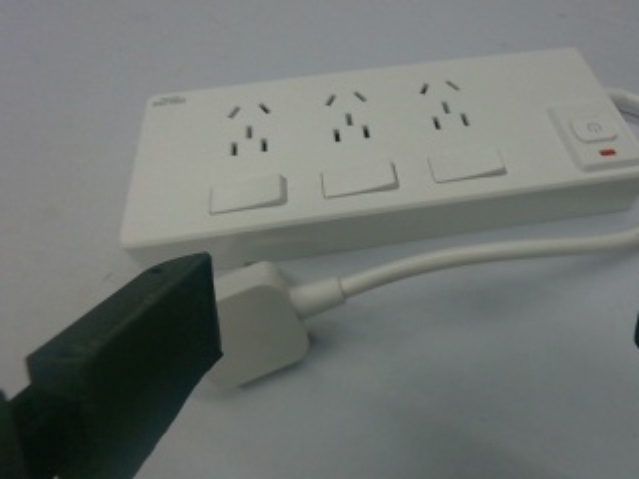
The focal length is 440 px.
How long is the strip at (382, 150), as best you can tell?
21.1cm
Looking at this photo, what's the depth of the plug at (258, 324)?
13.9cm
